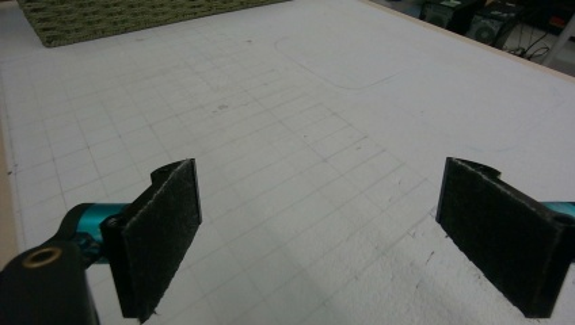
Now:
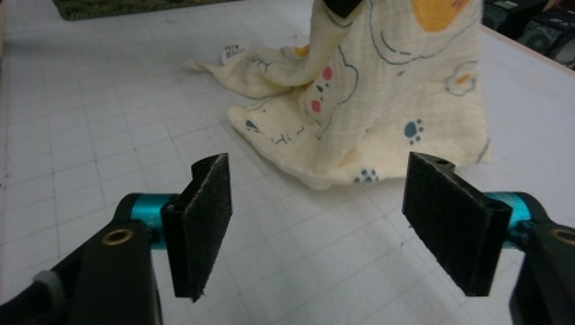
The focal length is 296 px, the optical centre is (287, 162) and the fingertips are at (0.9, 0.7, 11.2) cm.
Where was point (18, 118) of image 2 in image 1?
[17, 124]
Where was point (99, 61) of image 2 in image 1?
[81, 76]
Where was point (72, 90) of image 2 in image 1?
[61, 99]
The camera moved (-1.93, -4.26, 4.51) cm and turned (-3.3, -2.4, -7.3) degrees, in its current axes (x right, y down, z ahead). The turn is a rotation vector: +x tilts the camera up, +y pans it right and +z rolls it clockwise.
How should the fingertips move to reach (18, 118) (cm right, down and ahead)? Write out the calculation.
In image 1: (17, 124)
Lens distortion: small
With the camera's turn undone = (17, 124) rotated by (3.3, 2.4, 7.3) degrees = (44, 76)
Parallax in y = 76 − 118 = -42 px
Pixels from centre = 76 − 162 = -86 px
Depth = (focal length × move down − pixels from centre × move ahead) / parallax = (296 × (-4.26) − (-86) × 4.51) / (-42) = (-1260.96 − (-387.86)) / (-42) = -873.1 / (-42) = 20.8 cm
Right of the camera ≈ -19.1 cm
Down from the camera ≈ -3.1 cm
Offset = (right, down, depth) − fingertips = (-19.1, -3.1, 20.8) − (0.9, 0.7, 11.2) = (-20.0, -3.8, 9.6) cm
Is that point where the fingertips would close? no
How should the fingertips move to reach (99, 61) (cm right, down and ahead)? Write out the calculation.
In image 1: (81, 76)
Lens distortion: small
With the camera's turn undone = (81, 76) rotated by (3.3, 2.4, 7.3) degrees = (108, 35)
Parallax in y = 35 − 61 = -26 px
Pixels from centre = 35 − 162 = -127 px
Depth = (focal length × move down − pixels from centre × move ahead) / parallax = (296 × (-4.26) − (-127) × 4.51) / (-26) = (-1260.96 − (-572.77)) / (-26) = -688.19 / (-26) = 26.5 cm
Right of the camera ≈ -17.0 cm
Down from the camera ≈ -9.1 cm
Offset = (right, down, depth) − fingertips = (-17.0, -9.1, 26.5) − (0.9, 0.7, 11.2) = (-17.9, -9.8, 15.3) cm
Is that point where the fingertips would close? no
